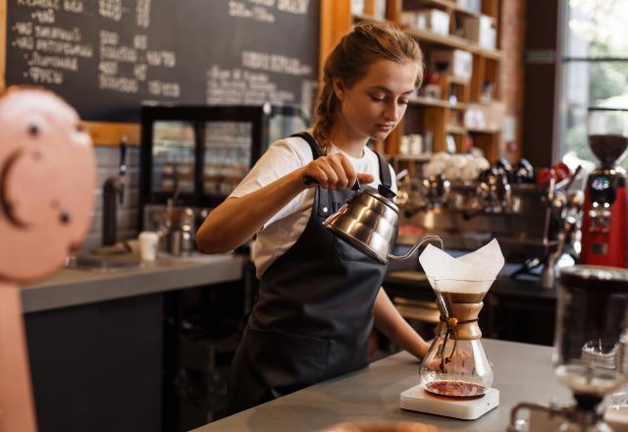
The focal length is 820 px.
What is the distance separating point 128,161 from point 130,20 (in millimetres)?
701

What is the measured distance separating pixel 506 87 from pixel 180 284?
6054 mm

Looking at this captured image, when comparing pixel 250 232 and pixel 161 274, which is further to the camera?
pixel 161 274

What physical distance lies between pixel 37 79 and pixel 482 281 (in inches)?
104

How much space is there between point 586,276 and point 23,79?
9.96 ft

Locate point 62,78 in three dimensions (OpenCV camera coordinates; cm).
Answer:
(-113, -62, 370)

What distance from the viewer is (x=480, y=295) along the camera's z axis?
5.05 ft

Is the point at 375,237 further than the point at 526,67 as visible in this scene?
No

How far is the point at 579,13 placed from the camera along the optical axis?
28.7 ft

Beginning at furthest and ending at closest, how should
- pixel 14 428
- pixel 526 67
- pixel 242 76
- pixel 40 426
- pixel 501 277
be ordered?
1. pixel 526 67
2. pixel 242 76
3. pixel 501 277
4. pixel 40 426
5. pixel 14 428

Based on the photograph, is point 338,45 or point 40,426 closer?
point 338,45

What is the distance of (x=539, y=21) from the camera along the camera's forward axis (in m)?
8.92

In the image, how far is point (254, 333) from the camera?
1.97m

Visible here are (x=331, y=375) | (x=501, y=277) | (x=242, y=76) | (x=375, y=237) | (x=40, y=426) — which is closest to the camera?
(x=375, y=237)

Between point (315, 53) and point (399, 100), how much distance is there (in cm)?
363

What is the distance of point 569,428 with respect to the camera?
3.77 feet

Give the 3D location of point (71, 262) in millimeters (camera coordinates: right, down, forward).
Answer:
(-972, 186, 3281)

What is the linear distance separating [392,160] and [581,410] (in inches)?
197

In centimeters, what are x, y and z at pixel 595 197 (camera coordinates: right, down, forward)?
(97, -6, 282)

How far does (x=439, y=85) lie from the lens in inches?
285

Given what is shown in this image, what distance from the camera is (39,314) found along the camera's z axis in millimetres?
2791

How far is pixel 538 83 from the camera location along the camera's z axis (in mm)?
8914

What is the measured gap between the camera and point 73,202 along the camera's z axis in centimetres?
67
